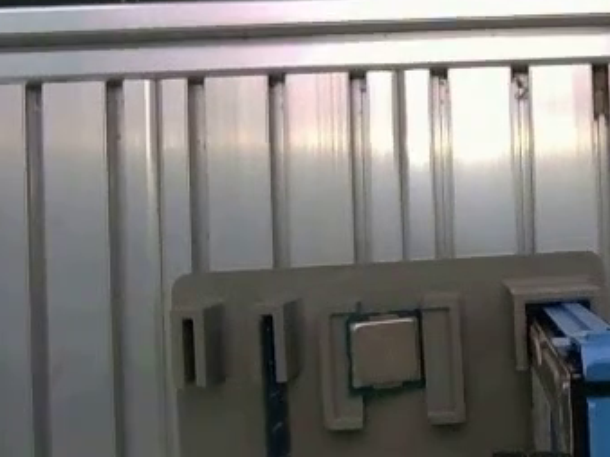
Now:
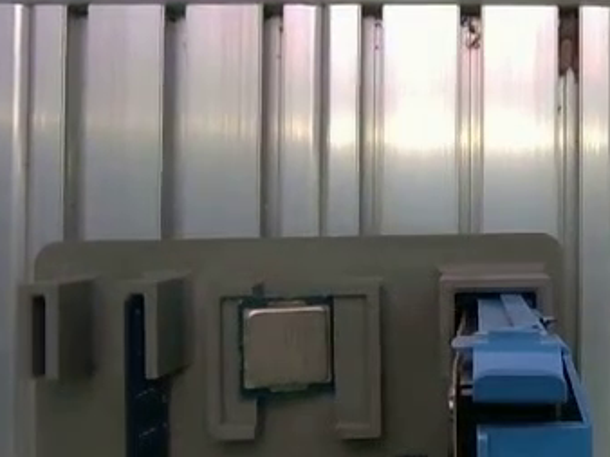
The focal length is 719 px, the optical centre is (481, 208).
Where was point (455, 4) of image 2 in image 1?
[507, 65]
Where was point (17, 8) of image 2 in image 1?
[146, 82]
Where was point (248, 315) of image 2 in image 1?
[353, 328]
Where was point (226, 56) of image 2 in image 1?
[320, 115]
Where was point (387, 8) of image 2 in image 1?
[451, 70]
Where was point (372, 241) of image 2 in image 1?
[450, 263]
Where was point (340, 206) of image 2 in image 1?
[419, 232]
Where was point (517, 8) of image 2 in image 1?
[557, 66]
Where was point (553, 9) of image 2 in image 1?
[587, 66]
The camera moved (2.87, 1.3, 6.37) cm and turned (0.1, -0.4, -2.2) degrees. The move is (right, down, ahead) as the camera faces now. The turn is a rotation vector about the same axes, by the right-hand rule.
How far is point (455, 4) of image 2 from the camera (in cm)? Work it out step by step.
Same point in image 1: (507, 65)
Lens distortion: small
Corrected for the turn = (507, 65) rotated by (-0.1, 0.4, 2.2) degrees = (517, 67)
Parallax in y = 67 - 4 = 63 px
Pixels from centre = 67 - 208 = -141 px
Depth = (focal length * move down - pixels from centre * move ahead) / parallax = (719 * 1.3 - (-141) * 6.37) / 63 = (934.7 - (-898.17)) / 63 = 1832.87 / 63 = 29.1 cm
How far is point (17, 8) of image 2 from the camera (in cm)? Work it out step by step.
Same point in image 1: (146, 82)
Lens distortion: too large to triangulate
Estimated depth ≈ 28.7 cm
